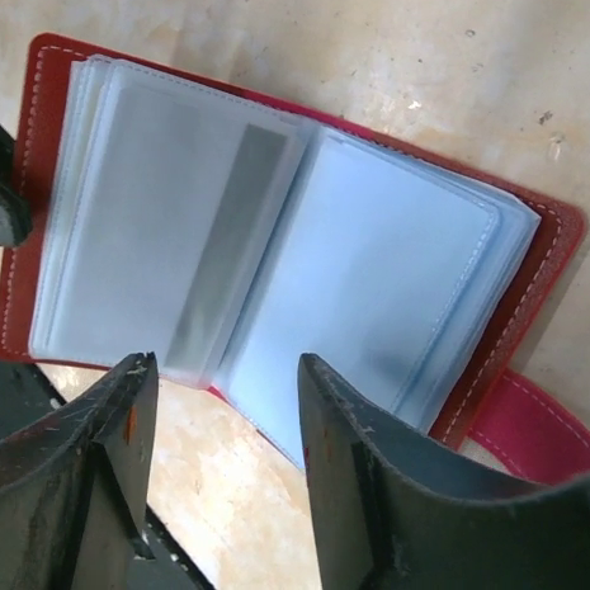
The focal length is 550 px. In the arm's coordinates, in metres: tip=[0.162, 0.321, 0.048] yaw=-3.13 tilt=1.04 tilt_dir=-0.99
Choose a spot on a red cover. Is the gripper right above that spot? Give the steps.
Red cover: at (57, 51)
Going straight down, the gripper lands at: (284, 352)
Gap right in the image ~ -0.027 m
Gap up in the image ~ 0.081 m
Image right, in the arm's axes = (cos(yaw), sin(yaw)) = (cos(-3.13), sin(-3.13)) = (-1.000, -0.012)
Image up, in the arm's axes = (-sin(yaw), cos(yaw)) = (0.012, -1.000)
Move = gap right * image right + gap up * image up = -0.027 * (-1.000, -0.012) + 0.081 * (0.012, -1.000) = (0.028, -0.081) m
Target = tip + move = (0.162, 0.321) + (0.028, -0.081) = (0.190, 0.240) m
Distance to move = sqrt(0.028**2 + (-0.081)**2) = 0.086 m
Lined up (within 0.02 m)? 0.086 >= 0.02, so no
